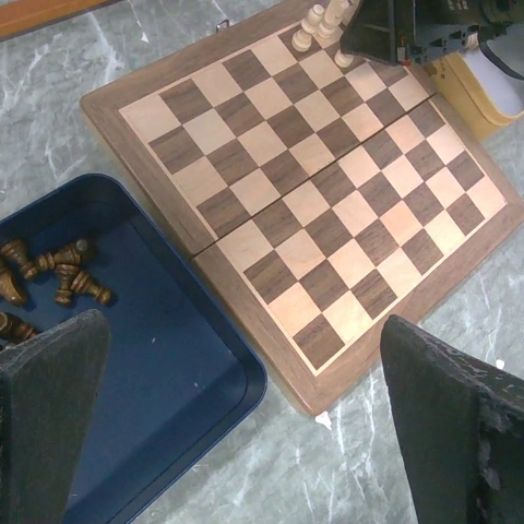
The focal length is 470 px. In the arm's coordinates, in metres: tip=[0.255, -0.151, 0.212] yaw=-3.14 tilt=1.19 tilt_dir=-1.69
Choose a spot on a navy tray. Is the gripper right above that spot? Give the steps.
Navy tray: pixel (183, 381)
Spot straight below the gripper: (172, 366)
Gap right in the image ≈ 0.009 m
Gap up in the image ≈ -0.010 m
Image right, in the arm's axes = (cos(yaw), sin(yaw)) = (cos(-3.14), sin(-3.14)) = (-1.000, -0.002)
Image up, in the arm's axes = (-sin(yaw), cos(yaw)) = (0.002, -1.000)
Move = gap right × image right + gap up × image up = 0.009 × (-1.000, -0.002) + (-0.010) × (0.002, -1.000) = (-0.009, 0.010) m
Target = tip + move = (0.255, -0.151) + (-0.009, 0.010) = (0.246, -0.141) m
Length of the move = √((-0.009)² + 0.010²) = 0.013 m
Lined up (within 0.02 m)? 0.013 < 0.02, so yes
